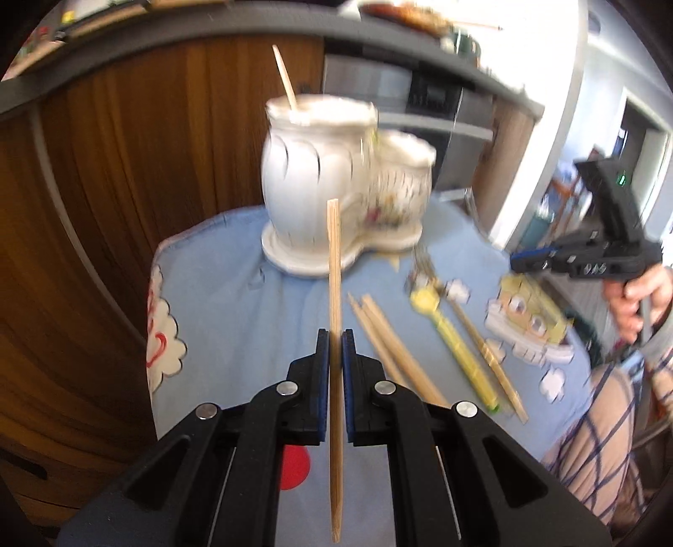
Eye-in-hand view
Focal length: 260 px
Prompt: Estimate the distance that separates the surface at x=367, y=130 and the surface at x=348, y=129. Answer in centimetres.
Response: My estimate is 1.9 centimetres.

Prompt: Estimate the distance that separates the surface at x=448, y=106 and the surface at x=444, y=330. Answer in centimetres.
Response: My estimate is 58.6 centimetres.

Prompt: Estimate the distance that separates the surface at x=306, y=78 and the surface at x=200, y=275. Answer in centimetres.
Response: My estimate is 35.0 centimetres.

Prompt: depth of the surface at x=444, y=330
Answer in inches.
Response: Around 8.6 inches.

